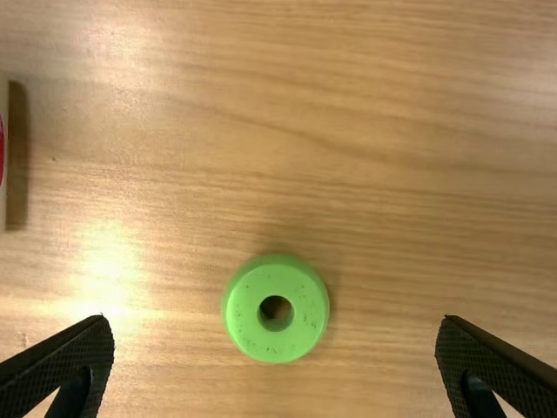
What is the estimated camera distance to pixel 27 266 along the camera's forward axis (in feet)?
0.58

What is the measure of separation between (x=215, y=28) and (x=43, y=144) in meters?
0.11

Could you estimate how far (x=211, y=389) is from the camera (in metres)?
0.18

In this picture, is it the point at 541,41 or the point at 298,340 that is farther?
the point at 541,41

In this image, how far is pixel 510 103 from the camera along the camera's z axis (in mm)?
182

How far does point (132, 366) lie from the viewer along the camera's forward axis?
179mm

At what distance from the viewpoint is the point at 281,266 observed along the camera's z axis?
0.16 metres

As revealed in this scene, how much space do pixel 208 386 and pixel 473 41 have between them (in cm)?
23.5

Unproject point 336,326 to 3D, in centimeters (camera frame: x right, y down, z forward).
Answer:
(3.4, 6.2, 18.0)

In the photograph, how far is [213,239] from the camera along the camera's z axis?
0.588 ft

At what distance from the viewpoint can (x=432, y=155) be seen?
0.18m

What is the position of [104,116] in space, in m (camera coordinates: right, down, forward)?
(-0.089, -0.050, 0.178)

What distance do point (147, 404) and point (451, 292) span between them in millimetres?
174

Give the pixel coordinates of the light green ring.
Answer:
(276, 334)

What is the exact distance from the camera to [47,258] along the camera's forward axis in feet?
0.58

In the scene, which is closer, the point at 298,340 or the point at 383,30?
the point at 298,340

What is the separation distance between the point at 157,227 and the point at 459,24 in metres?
0.20

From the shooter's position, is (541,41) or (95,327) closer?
(95,327)
